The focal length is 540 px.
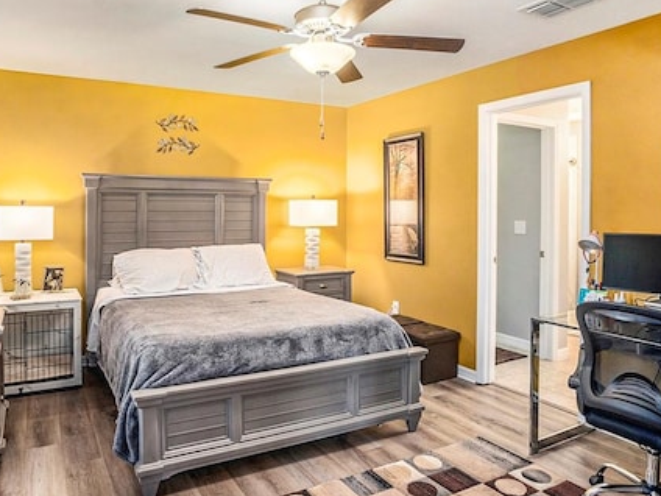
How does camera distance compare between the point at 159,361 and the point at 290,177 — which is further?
the point at 290,177

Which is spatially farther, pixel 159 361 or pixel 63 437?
pixel 63 437

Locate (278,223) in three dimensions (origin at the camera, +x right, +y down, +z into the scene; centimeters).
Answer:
(-54, -25, 558)

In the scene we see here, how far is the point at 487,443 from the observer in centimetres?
322

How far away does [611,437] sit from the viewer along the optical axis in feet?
11.0

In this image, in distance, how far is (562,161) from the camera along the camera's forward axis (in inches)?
198

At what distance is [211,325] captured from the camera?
10.1 ft

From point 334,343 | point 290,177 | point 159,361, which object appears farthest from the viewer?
point 290,177

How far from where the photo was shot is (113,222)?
182 inches

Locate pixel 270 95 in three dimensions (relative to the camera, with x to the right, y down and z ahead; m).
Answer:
(-0.59, -1.50, 5.30)

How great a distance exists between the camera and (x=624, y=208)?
10.8ft

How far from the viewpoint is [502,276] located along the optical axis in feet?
17.9

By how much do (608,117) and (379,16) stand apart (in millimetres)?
1551

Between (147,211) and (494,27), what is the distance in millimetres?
3157

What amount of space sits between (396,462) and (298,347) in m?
0.82

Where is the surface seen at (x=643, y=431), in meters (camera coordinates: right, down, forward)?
(1.31, 0.76, 2.30)

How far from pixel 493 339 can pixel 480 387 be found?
0.39 metres

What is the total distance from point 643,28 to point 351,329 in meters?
2.45

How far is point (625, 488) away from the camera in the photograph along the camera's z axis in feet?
8.24

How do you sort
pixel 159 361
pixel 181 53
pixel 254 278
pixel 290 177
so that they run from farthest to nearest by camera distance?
1. pixel 290 177
2. pixel 254 278
3. pixel 181 53
4. pixel 159 361

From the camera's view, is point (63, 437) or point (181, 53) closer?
point (63, 437)

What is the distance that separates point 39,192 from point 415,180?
3.22 metres

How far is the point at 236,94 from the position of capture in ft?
17.0
